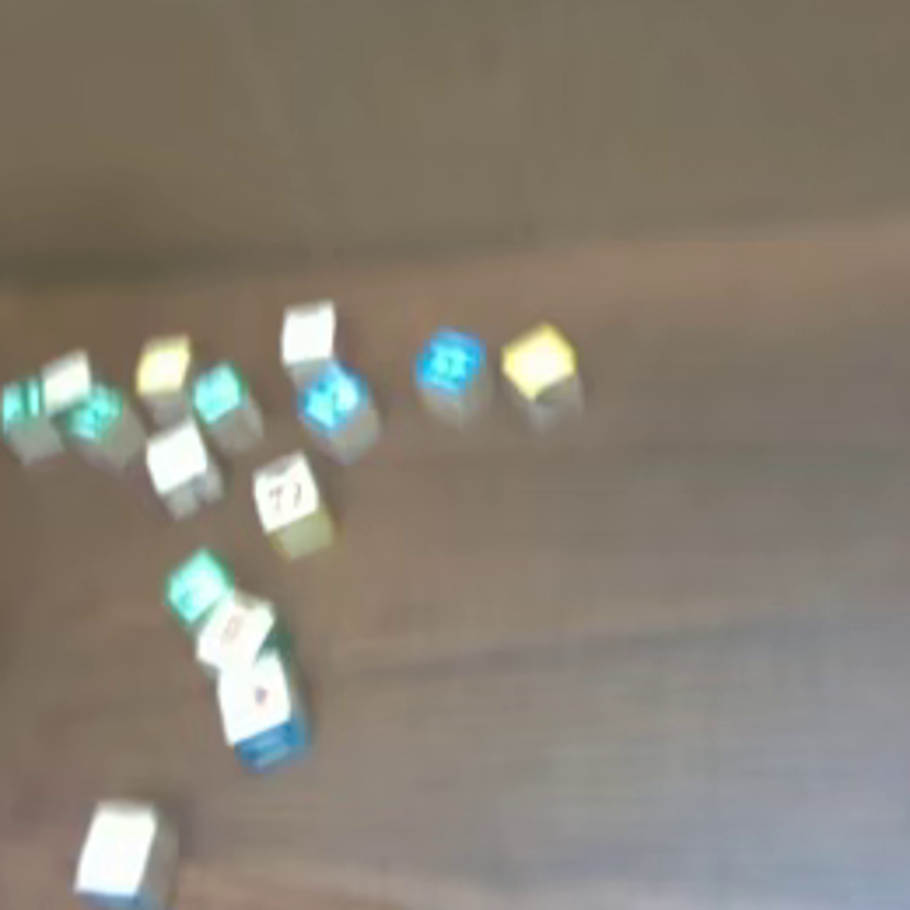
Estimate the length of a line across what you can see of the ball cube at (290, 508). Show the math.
Actual size ≈ 4.9 cm
Endpoints: (272, 462), (307, 550)
Apparent size = √((307 − 272)² + (550 − 462)²) = 95 px
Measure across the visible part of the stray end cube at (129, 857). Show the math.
Actual size ≈ 3.9 cm
Endpoints: (86, 847), (174, 869)
Apparent size = √((174 − 86)² + (869 − 847)²) = 91 px
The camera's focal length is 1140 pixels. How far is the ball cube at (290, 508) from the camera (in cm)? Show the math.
Distance = focal length × actual size ÷ apparent size = 1140 × 4.9 ÷ 95 = 58.8 cm
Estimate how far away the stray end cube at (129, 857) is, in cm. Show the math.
Distance = focal length × actual size ÷ apparent size = 1140 × 3.9 ÷ 91 = 48.9 cm
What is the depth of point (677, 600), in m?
0.513
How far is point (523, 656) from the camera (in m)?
0.516
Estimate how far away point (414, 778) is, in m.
0.492
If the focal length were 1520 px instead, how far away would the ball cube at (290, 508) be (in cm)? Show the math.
Distance = focal length × actual size ÷ apparent size = 1520 × 4.9 ÷ 95 = 78.4 cm
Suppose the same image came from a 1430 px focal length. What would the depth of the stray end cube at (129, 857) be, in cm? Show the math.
Distance = focal length × actual size ÷ apparent size = 1430 × 3.9 ÷ 91 = 61.3 cm
